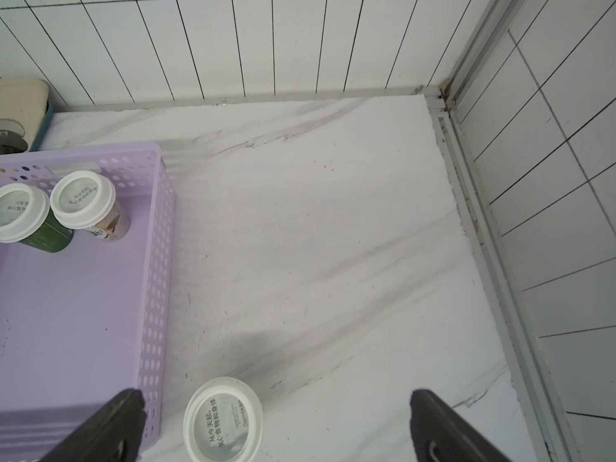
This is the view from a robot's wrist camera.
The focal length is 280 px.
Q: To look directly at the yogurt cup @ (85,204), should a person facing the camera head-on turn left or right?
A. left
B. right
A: B. right
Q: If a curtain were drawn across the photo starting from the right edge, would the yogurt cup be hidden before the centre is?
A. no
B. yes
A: A. no
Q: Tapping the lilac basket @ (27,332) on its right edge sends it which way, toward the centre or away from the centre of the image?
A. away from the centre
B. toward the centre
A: A. away from the centre
